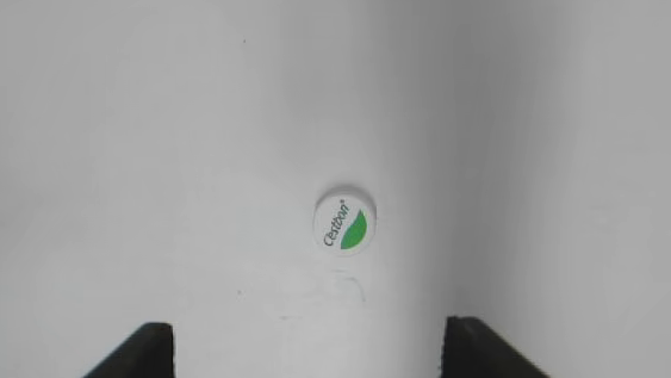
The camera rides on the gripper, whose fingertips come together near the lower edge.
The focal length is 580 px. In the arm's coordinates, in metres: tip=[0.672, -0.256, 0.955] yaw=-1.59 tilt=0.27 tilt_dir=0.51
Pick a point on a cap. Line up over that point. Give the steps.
Cap: at (343, 223)
Where the gripper would land: (350, 228)
Error right in the picture ≈ -0.003 m
Error up in the picture ≈ 0.003 m
Picture right, in the arm's axes = (cos(yaw), sin(yaw)) = (cos(-1.59), sin(-1.59)) = (-0.019, -1.000)
Picture up, in the arm's axes = (-sin(yaw), cos(yaw)) = (1.000, -0.019)
Move = error right * picture right + error up * picture up = -0.003 * (-0.019, -1.000) + 0.003 * (1.000, -0.019) = (0.003, 0.003) m
Target = tip + move = (0.672, -0.256) + (0.003, 0.003) = (0.675, -0.253) m
Distance to move = sqrt(0.003^2 + 0.003^2) = 0.004 m
Lined up already (within 0.02 m)? 0.004 < 0.02, so yes
